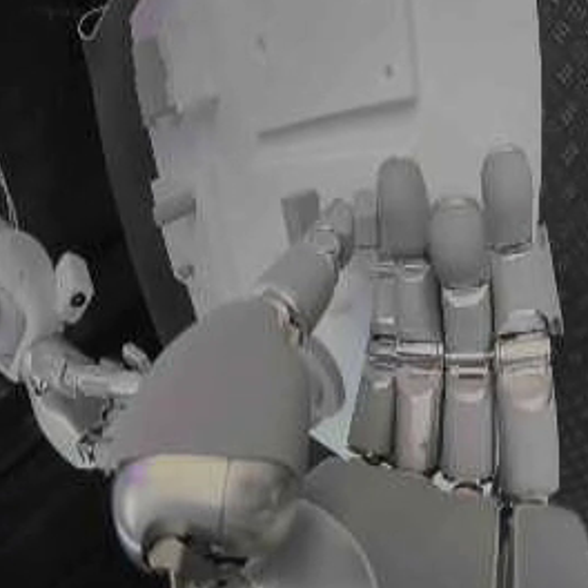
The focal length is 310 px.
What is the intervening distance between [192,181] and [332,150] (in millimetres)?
146

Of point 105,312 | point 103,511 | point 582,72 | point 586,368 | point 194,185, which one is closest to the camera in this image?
point 582,72

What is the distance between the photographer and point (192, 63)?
0.187 metres

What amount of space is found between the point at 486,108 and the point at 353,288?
4.15 inches

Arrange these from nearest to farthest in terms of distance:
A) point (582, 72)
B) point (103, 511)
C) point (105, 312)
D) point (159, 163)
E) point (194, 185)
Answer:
point (582, 72), point (194, 185), point (159, 163), point (103, 511), point (105, 312)

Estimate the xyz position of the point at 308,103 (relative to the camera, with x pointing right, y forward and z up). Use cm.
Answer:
(0.6, 13.9, 7.6)

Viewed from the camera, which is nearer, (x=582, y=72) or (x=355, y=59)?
(x=582, y=72)

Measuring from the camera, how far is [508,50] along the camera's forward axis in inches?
2.96

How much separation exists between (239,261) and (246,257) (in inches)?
0.43

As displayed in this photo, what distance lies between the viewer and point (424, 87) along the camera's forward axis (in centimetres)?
10.4

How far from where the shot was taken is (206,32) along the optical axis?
18.0cm

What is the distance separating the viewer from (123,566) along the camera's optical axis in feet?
2.234

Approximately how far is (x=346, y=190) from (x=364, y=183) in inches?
0.43

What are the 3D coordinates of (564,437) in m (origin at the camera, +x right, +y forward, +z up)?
(0.134, 0.105, -0.060)

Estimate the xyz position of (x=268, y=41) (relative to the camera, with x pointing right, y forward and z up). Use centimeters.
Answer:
(-1.7, 14.3, 11.0)

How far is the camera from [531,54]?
0.231 ft

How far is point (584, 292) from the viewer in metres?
0.084

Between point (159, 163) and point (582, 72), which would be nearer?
point (582, 72)

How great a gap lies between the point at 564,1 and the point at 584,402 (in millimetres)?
136

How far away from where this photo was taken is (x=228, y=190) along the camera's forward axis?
0.229 metres

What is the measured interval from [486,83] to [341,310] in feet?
0.408

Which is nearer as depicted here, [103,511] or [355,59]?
[355,59]

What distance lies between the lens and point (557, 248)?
0.089 meters
